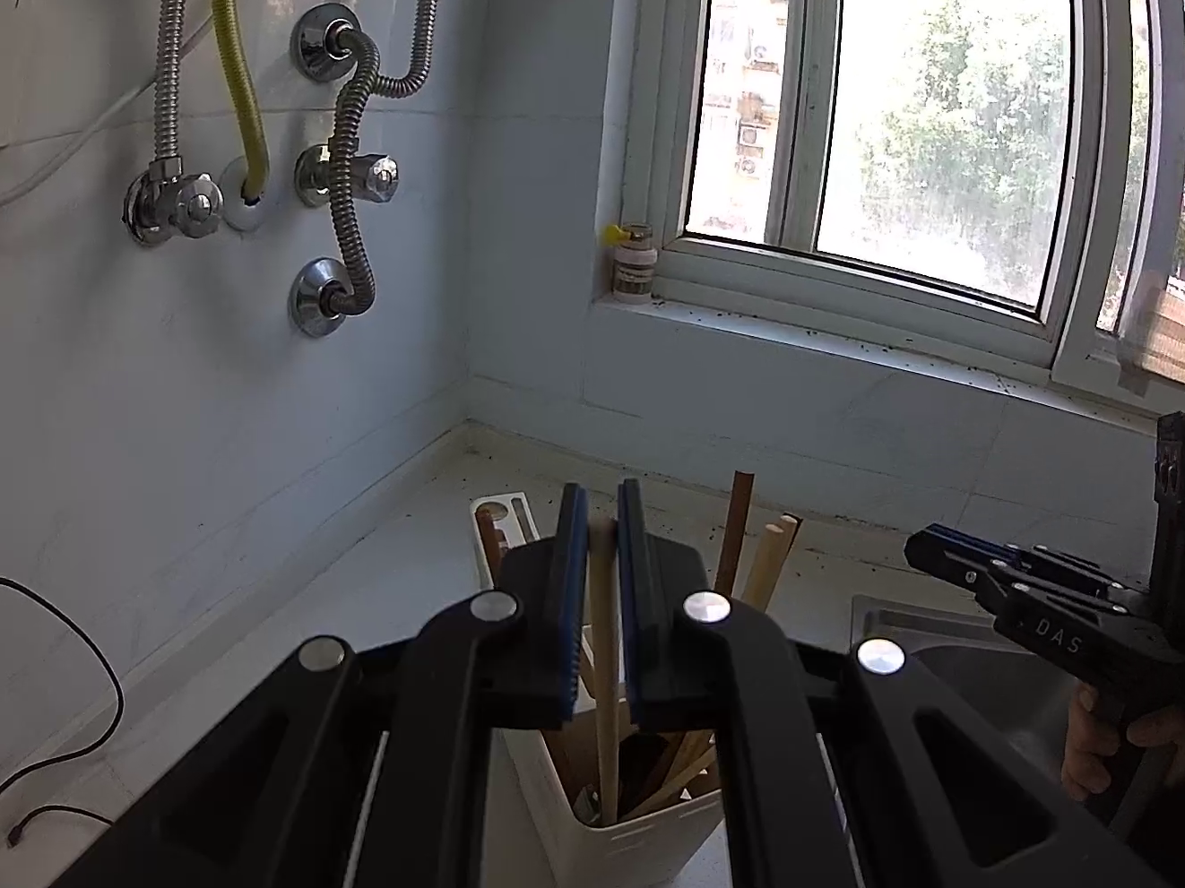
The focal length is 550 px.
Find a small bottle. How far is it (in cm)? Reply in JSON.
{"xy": [633, 260], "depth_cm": 55.3}
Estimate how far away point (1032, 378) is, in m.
0.461
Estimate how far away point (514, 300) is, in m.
0.595
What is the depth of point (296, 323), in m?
0.385
